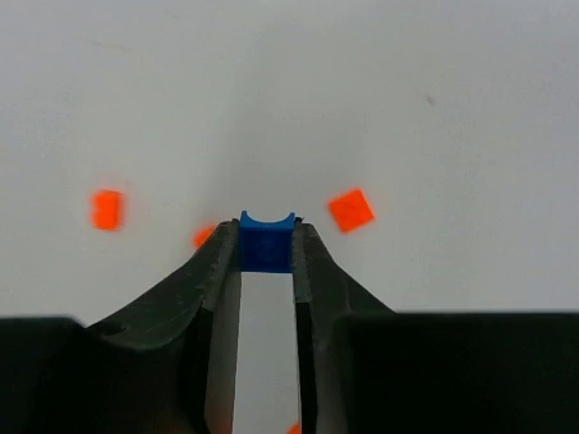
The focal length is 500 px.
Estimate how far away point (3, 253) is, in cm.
22.9
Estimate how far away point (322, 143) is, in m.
0.21
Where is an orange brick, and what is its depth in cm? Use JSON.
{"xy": [350, 209], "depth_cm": 22.0}
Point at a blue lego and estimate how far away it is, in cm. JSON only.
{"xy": [265, 244], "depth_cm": 14.3}
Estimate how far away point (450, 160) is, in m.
0.21
